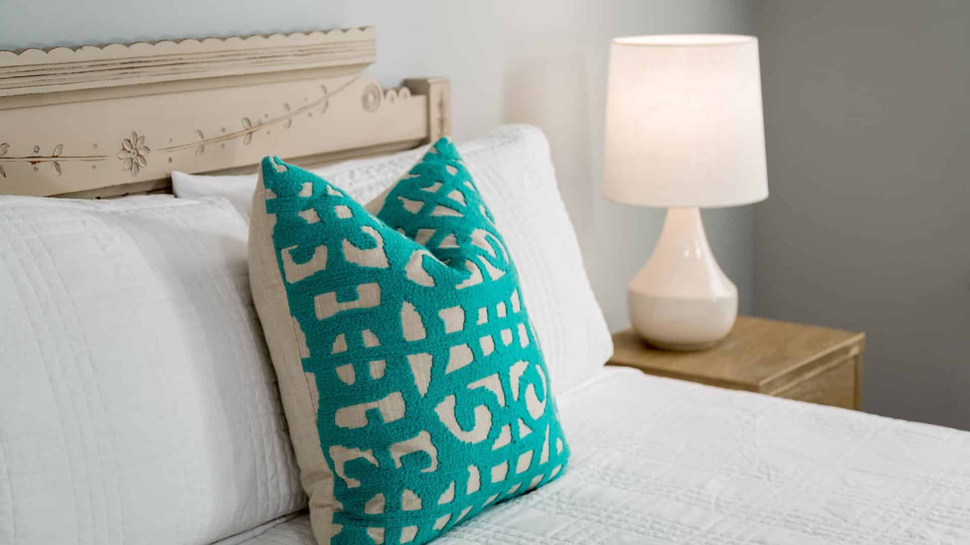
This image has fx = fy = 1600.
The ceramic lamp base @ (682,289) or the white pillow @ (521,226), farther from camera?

ceramic lamp base

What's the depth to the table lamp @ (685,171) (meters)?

2.45

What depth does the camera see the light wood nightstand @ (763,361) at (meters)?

2.49

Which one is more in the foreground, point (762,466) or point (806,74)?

point (762,466)

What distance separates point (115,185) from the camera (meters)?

1.96

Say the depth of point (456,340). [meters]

1.77

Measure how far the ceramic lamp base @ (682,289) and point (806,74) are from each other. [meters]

0.73

